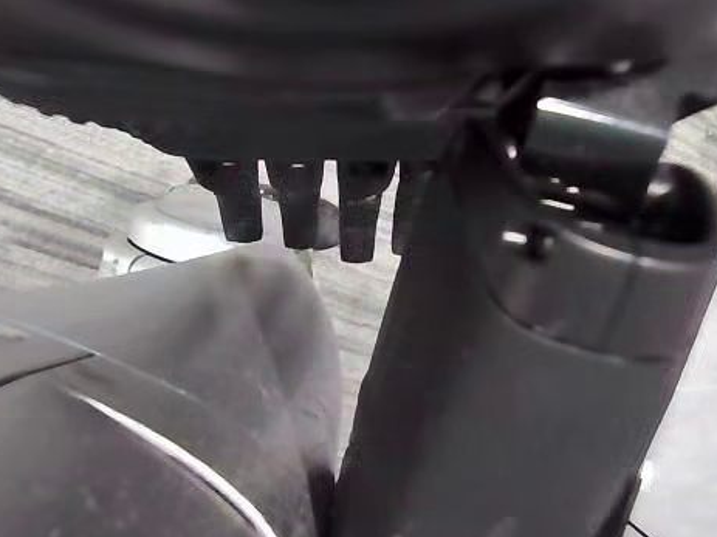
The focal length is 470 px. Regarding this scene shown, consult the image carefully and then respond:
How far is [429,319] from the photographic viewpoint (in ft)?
0.216

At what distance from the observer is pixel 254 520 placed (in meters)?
0.080

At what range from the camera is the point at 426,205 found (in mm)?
70

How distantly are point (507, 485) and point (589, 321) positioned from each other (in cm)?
2.9

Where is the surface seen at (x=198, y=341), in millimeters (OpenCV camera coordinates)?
(-39, 18, 114)

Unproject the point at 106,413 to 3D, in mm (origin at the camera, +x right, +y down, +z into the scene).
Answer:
(-42, 24, 78)

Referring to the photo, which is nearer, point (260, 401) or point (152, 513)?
point (152, 513)

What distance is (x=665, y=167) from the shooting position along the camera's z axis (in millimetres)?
58

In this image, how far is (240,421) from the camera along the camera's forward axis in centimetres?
9.7

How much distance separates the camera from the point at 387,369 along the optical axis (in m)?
0.078

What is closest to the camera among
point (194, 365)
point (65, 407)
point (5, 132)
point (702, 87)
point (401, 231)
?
point (702, 87)

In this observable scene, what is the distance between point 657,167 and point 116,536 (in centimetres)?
8.1

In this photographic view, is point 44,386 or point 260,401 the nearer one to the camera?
point 44,386

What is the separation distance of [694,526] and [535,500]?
82.1cm

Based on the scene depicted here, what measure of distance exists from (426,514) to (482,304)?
0.125 ft

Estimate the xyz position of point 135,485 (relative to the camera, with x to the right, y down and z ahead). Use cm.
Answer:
(-3.2, 3.1, 6.8)

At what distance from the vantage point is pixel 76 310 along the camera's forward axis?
122 mm

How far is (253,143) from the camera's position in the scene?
0.074 meters

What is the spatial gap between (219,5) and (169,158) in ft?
1.861

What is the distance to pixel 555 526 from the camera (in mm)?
70

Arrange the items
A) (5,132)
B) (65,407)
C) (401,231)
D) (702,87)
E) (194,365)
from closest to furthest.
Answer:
1. (702,87)
2. (65,407)
3. (194,365)
4. (401,231)
5. (5,132)

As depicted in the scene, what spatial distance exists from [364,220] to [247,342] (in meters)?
0.048
